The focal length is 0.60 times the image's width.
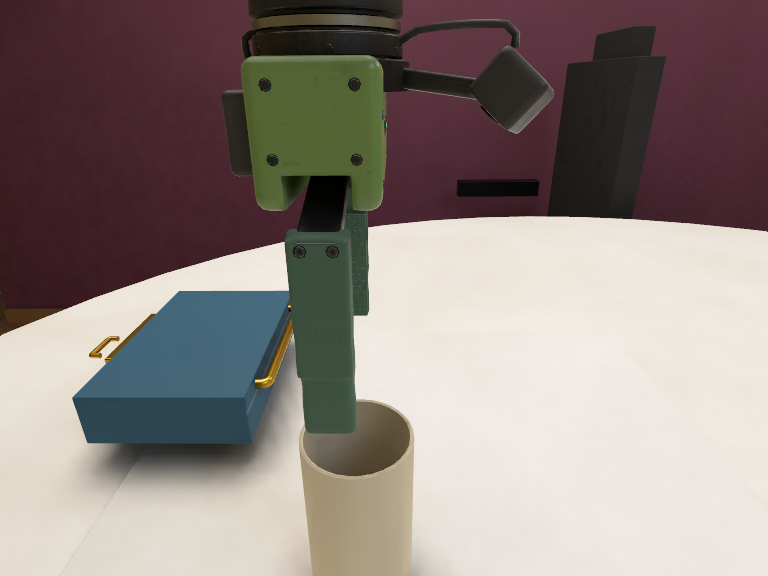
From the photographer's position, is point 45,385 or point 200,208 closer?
point 45,385

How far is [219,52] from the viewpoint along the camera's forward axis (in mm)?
1808

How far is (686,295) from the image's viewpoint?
2.666 feet

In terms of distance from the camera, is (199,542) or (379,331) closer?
(199,542)

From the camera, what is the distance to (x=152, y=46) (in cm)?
180.2

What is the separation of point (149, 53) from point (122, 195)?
602mm

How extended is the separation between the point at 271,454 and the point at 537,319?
0.460 meters

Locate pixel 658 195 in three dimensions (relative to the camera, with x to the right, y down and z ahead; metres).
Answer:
(1.188, -0.400, 2.018)

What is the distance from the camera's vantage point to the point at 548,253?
101.6 cm

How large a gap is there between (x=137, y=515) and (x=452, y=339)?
432 millimetres

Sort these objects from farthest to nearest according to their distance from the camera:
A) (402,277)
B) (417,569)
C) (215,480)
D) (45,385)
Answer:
(402,277) > (45,385) > (215,480) > (417,569)

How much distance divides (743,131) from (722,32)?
1.326ft

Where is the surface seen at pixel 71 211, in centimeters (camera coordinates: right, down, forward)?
(-138.8, -34.0, 207.0)

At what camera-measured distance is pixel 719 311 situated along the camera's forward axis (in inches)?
29.75

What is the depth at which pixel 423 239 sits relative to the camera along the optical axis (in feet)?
3.652

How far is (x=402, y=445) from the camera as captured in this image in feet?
1.037

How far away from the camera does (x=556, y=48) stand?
1793mm

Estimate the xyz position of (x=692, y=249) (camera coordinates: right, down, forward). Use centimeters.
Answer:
(68.3, -8.5, 103.2)

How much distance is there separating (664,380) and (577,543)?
29.9 cm

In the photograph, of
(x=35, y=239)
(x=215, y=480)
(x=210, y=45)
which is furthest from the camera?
(x=35, y=239)

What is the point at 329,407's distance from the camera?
0.200m

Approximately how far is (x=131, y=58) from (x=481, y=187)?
1.461 metres
